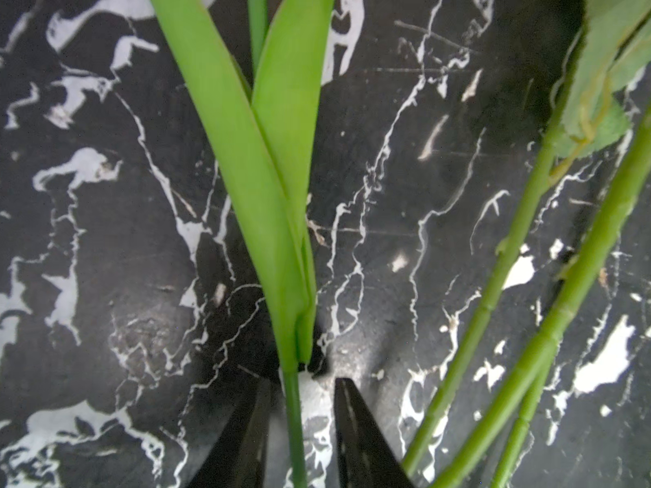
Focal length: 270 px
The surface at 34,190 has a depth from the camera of 0.072 metres.
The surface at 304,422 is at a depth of 0.106 metres.
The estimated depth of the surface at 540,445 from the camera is 0.142 metres.
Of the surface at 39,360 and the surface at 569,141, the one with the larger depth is the surface at 569,141.
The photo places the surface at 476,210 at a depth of 0.113 metres.
